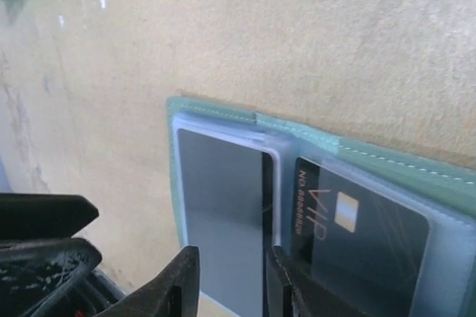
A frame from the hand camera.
Operator: quick check: the thin credit card at (358,241) left or right of the tool tip
Robot: right
